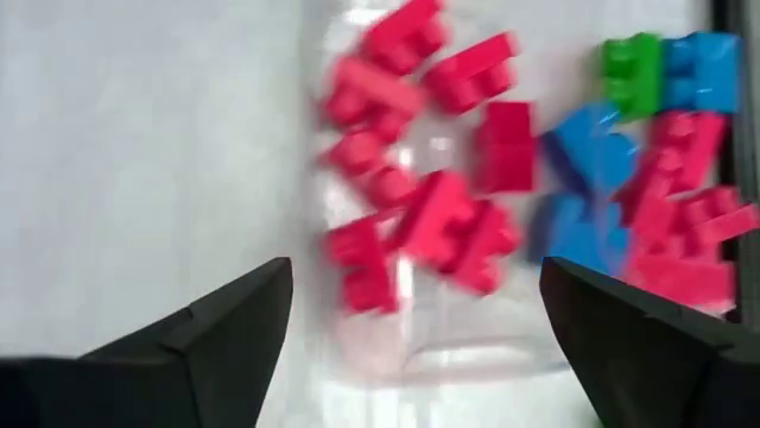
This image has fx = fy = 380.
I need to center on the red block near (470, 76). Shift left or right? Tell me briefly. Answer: I'm going with right.
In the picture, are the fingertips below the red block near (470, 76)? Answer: Yes.
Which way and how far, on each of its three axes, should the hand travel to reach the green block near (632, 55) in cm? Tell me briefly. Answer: Move the gripper 19.3cm to the right, 6.7cm up and 23.6cm forward.
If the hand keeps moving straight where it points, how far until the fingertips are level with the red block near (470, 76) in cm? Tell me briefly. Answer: 18.9cm forward.
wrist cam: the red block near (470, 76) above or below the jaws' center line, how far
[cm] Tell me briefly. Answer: Nudge it 5.1cm up.
